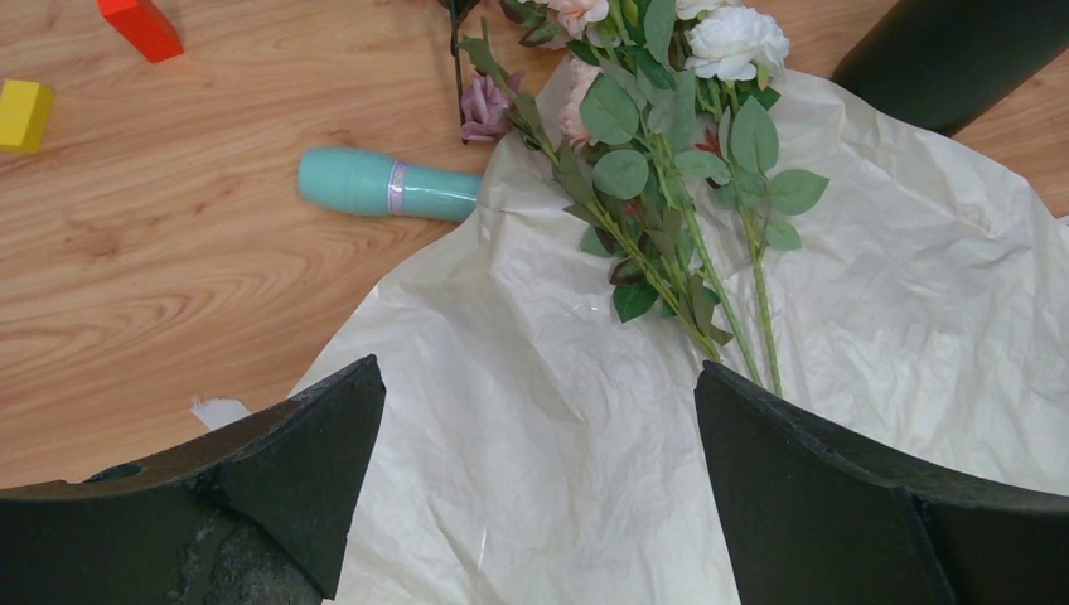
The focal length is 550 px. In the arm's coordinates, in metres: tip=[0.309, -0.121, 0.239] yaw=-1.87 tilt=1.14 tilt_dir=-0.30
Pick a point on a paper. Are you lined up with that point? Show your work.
Paper: at (536, 497)
Spot straight below the gripper: (533, 414)
Gap right in the picture ≈ 0.003 m
Gap up in the picture ≈ -0.050 m
Picture right, in the arm's axes = (cos(yaw), sin(yaw)) = (cos(-1.87), sin(-1.87)) = (-0.295, -0.956)
Picture up, in the arm's axes = (-sin(yaw), cos(yaw)) = (0.956, -0.295)
Move = gap right · picture right + gap up · picture up = 0.003 · (-0.295, -0.956) + (-0.050) · (0.956, -0.295) = (-0.049, 0.012) m
Goal = tip + move = (0.309, -0.121) + (-0.049, 0.012) = (0.260, -0.109) m
Length of the move = √((-0.049)² + 0.012²) = 0.050 m
Lined up (within 0.02 m)? 0.050 ≥ 0.02, so no
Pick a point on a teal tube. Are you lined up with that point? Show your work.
Teal tube: at (354, 182)
Spot straight below the gripper: (533, 414)
Gap right in the picture ≈ -0.120 m
Gap up in the picture ≈ 0.146 m
Picture right, in the arm's axes = (cos(yaw), sin(yaw)) = (cos(-1.87), sin(-1.87)) = (-0.295, -0.956)
Picture up, in the arm's axes = (-sin(yaw), cos(yaw)) = (0.956, -0.295)
Move = gap right · picture right + gap up · picture up = -0.120 · (-0.295, -0.956) + 0.146 · (0.956, -0.295) = (0.175, 0.072) m
Goal = tip + move = (0.309, -0.121) + (0.175, 0.072) = (0.484, -0.049) m
Length of the move = √(0.175² + 0.072²) = 0.189 m
Lined up (within 0.02 m)? 0.189 ≥ 0.02, so no
